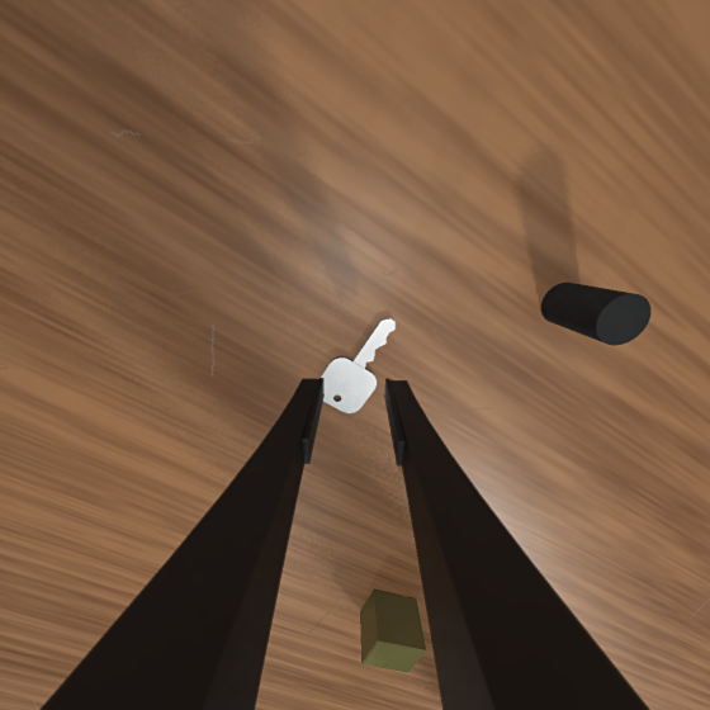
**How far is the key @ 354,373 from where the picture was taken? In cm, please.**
13.8 centimeters.

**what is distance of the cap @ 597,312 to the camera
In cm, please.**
10.1 centimeters.

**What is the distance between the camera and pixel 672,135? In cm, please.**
10.9 centimeters.

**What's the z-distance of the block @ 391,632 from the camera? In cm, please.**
18.1 centimeters.

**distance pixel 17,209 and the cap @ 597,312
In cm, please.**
22.3 centimeters.

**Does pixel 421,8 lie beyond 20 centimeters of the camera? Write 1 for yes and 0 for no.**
0

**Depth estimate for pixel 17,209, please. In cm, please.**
11.3 centimeters.

